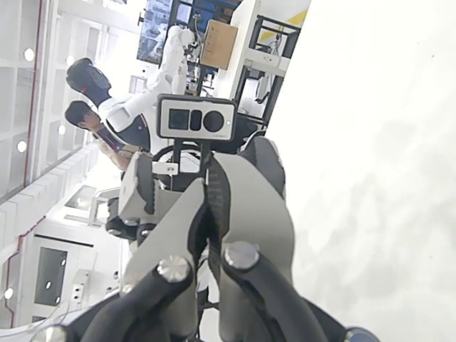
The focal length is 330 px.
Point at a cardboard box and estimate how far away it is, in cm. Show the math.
Location: (220, 36)
Opposite edges: (212, 67), (223, 24)
Size in the image = √((223 − 212)² + (67 − 24)²) = 44 px
True size ≈ 22.6 cm
Distance = focal length × true size / size in the image = 330 × 22.6 / 44 = 169.5 cm
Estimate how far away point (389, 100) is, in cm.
30.1
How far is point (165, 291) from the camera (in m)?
0.081
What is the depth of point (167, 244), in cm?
10.1
